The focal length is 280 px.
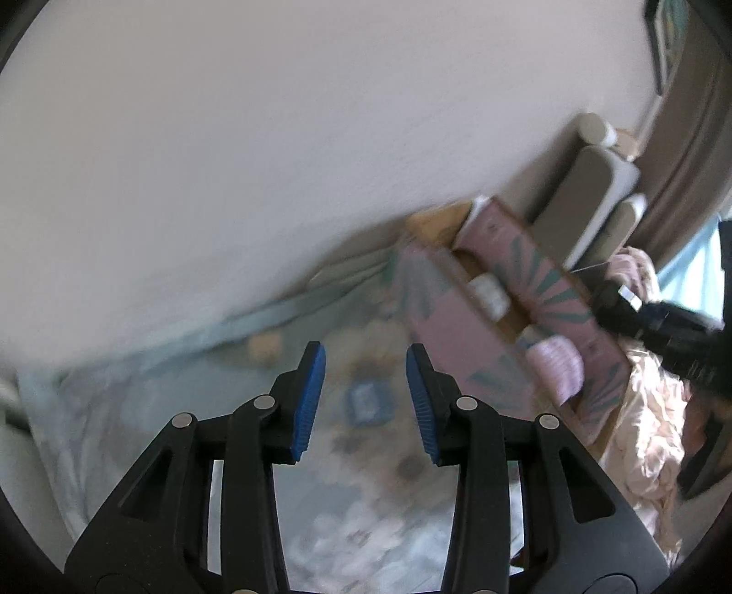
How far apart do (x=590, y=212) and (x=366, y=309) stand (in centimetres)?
49.0

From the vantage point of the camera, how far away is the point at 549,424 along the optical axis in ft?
0.21

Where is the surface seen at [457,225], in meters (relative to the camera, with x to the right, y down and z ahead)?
(0.136, -0.096, 0.386)

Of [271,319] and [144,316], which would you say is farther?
[271,319]

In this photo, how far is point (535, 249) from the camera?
34.1 cm

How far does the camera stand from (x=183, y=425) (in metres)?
0.06

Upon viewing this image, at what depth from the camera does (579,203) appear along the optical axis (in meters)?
0.43

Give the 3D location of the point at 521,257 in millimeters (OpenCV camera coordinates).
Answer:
(230, -50, 363)

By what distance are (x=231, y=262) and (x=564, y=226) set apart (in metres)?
0.60

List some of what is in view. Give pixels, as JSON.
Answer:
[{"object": "small blue box", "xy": [366, 402]}]

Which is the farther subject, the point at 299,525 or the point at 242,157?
the point at 299,525

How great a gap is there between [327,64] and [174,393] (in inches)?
12.36

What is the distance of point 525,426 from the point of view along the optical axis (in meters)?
0.07

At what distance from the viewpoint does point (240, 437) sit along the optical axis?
0.205 ft

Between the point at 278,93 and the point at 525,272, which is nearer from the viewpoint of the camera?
the point at 278,93

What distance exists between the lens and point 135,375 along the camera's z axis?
0.22 meters

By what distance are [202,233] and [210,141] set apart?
0.245 feet

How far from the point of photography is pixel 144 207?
144 millimetres
